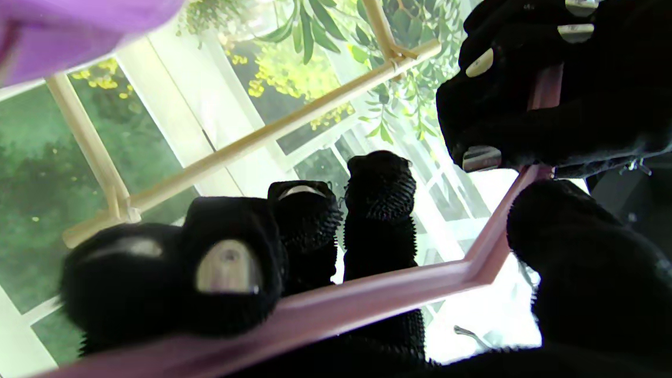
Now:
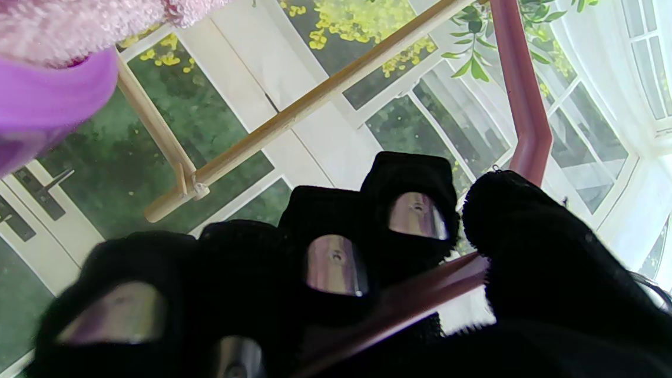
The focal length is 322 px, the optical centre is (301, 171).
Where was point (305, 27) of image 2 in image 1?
[246, 75]
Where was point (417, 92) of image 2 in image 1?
[338, 146]
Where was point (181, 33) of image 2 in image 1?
[123, 59]
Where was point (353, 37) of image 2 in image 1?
[287, 92]
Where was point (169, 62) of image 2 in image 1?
[105, 85]
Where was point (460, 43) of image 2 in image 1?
[372, 110]
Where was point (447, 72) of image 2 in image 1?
[362, 132]
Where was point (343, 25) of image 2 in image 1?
[278, 79]
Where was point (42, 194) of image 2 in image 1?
out of view
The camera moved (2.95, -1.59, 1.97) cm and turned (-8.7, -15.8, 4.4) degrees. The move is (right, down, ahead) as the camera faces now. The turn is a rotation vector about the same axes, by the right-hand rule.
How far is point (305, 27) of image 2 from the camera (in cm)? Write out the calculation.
In image 1: (246, 75)
Lens distortion: small
Corrected for the turn = (246, 75) rotated by (8.7, 15.8, -4.4) degrees = (325, 22)
Disparity in x = 325 − 305 = 20 px
Pixels from centre = 325 − 301 = 24 px
Depth = (focal length × move right − pixels from centre × move ahead) / disparity = (322 × 2.95 − 24 × 1.97) / 20 = (949.9 − 47.28) / 20 = 902.62 / 20 = 45.1 cm
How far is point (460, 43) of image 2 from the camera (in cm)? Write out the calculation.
In image 1: (372, 110)
Lens distortion: small
Corrected for the turn = (372, 110) rotated by (8.7, 15.8, -4.4) degrees = (472, 37)
Disparity in x = 472 − 460 = 12 px
Pixels from centre = 472 − 301 = 171 px
Depth = (focal length × move right − pixels from centre × move ahead) / disparity = (322 × 2.95 − 171 × 1.97) / 12 = (949.9 − 336.87) / 12 = 613.03 / 12 = 51.1 cm
